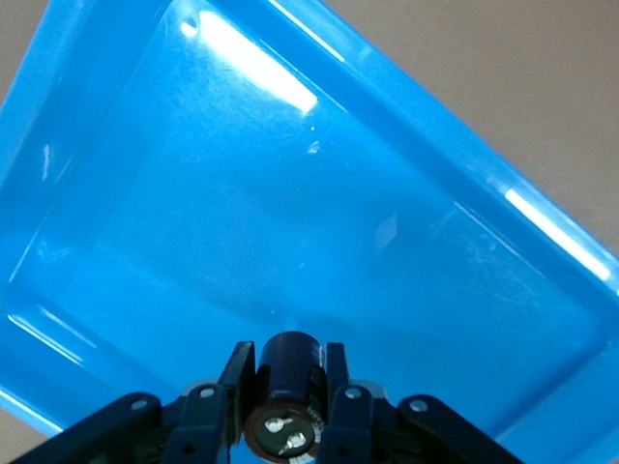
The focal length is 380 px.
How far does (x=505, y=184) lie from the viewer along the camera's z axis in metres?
0.155

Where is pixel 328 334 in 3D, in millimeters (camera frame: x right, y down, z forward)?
(9, 56, 214)

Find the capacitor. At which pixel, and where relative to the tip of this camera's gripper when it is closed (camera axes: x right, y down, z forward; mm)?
(286,392), offset (1, -9, -36)

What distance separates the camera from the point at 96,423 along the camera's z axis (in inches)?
3.96

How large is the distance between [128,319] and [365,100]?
0.587 feet

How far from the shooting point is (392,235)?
0.195 metres

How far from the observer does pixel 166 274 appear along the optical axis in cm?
20.9

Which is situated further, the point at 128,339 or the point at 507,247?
the point at 128,339

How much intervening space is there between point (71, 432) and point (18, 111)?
0.460ft

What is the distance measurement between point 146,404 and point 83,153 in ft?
0.467

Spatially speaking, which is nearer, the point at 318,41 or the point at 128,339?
the point at 318,41

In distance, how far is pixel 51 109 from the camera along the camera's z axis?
0.168 m

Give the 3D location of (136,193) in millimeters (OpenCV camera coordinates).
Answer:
(-93, -22, 197)

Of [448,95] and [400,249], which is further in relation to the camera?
[400,249]

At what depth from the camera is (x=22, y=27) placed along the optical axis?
0.178 m

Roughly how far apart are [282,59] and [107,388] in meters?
0.218

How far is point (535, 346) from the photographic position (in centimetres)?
20.8

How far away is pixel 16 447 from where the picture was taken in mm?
253
